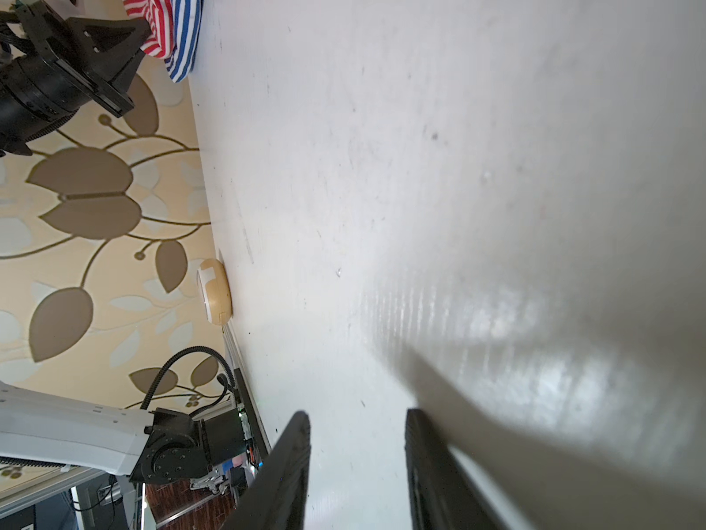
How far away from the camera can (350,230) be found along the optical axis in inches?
4.21

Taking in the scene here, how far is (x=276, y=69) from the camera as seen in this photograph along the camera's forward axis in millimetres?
137

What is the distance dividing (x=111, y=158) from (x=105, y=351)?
1.231 feet

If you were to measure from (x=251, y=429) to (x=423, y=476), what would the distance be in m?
0.456

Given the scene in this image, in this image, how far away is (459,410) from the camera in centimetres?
8.0

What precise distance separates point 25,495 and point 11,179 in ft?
1.917

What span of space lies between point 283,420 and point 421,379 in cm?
24.6

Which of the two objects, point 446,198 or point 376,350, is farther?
point 376,350

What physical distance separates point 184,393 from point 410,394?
0.842m

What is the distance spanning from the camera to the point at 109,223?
56.4 centimetres

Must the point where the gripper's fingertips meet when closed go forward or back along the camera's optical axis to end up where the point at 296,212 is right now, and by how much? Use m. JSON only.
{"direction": "forward", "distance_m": 0.053}

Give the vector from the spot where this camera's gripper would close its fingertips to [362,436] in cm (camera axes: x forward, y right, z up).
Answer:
(4.1, 0.4, -2.5)

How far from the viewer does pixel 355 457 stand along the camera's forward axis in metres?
0.149

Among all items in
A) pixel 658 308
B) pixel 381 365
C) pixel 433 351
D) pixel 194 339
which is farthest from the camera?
pixel 194 339

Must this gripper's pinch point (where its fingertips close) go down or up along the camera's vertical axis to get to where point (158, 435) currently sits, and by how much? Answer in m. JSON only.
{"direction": "down", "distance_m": 0.174}

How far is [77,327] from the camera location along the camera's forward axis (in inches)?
23.46

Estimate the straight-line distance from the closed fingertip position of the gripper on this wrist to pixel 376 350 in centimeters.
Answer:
2.6

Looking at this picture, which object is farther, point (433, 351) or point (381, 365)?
point (381, 365)

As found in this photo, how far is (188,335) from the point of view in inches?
28.21

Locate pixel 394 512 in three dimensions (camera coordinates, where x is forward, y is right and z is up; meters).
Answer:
(0.124, 0.017, -0.095)

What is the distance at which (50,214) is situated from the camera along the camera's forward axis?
51.8 cm

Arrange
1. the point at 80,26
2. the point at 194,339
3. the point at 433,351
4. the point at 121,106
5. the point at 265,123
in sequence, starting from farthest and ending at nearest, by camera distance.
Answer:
the point at 194,339 > the point at 121,106 > the point at 80,26 > the point at 265,123 > the point at 433,351

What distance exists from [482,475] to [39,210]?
2.373 feet

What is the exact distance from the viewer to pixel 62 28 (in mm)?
328

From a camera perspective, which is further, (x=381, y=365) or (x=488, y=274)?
(x=381, y=365)

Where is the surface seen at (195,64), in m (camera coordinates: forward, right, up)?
(0.386, -0.207, 0.247)

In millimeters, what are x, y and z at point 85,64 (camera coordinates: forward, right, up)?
(343, -310, 218)
